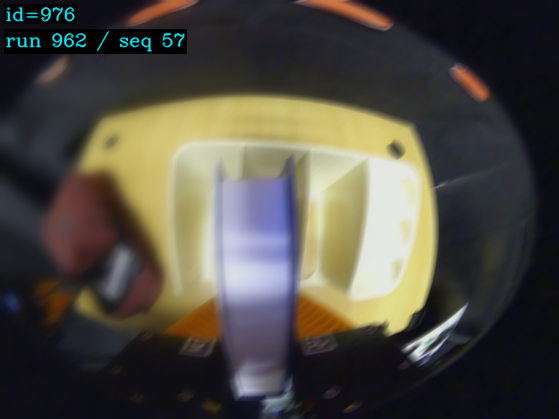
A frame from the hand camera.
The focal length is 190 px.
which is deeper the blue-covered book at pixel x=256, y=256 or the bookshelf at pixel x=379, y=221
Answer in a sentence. Between the blue-covered book at pixel x=256, y=256 and the bookshelf at pixel x=379, y=221, the greater distance from the camera belongs to the bookshelf.
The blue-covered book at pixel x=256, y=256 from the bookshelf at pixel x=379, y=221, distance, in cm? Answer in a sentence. Measured in 3D, the distance from the blue-covered book at pixel x=256, y=256 to the bookshelf at pixel x=379, y=221 is 21.4 cm.
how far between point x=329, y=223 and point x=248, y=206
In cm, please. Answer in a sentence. distance from point x=329, y=223 to point x=248, y=206 is roughly 29.8 cm
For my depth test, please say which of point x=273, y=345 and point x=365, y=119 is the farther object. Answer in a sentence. Given point x=273, y=345 and point x=365, y=119, the farther one from the lens is point x=365, y=119.
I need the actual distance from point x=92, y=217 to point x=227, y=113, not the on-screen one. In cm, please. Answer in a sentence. The estimated distance from point x=227, y=113 to point x=92, y=217 is 44.6 cm.
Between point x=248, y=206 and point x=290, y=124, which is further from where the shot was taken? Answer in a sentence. Ranking point x=290, y=124 and point x=248, y=206 by depth, the farther comes out as point x=290, y=124.
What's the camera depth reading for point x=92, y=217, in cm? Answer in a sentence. The depth of point x=92, y=217 is 25.0 cm.
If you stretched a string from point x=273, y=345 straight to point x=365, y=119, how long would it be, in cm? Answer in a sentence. As the crow flies, point x=273, y=345 to point x=365, y=119 is 63.3 cm.
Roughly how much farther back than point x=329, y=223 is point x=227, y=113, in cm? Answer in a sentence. Along the optical axis, point x=227, y=113 is offset behind point x=329, y=223 by 6.4 cm.
